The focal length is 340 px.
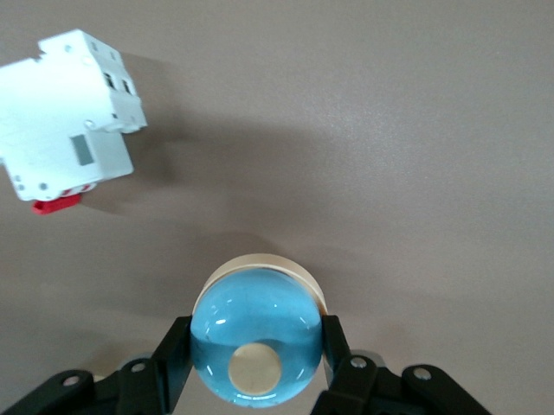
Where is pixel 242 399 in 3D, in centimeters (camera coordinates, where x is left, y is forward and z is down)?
(1.4, 12.7, 7.3)

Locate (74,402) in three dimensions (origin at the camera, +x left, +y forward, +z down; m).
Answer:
(0.060, 0.097, 0.057)

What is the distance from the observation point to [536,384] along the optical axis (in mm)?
219

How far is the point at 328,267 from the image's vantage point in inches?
8.06

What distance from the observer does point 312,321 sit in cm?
13.2

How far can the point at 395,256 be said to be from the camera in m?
0.203

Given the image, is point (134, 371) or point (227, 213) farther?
point (227, 213)

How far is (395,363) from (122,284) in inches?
7.16

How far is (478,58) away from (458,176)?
0.213 ft

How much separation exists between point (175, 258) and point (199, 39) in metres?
0.126

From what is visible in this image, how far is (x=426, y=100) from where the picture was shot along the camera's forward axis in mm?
186

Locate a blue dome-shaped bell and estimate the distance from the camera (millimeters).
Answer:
(255, 332), 124 millimeters

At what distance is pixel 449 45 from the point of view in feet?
0.590

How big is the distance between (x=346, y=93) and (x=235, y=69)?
0.063 m

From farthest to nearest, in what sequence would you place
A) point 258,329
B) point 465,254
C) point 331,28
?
point 465,254 > point 331,28 > point 258,329

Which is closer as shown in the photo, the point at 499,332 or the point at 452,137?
the point at 452,137

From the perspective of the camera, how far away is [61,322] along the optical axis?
214mm

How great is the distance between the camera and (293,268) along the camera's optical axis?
0.150 m
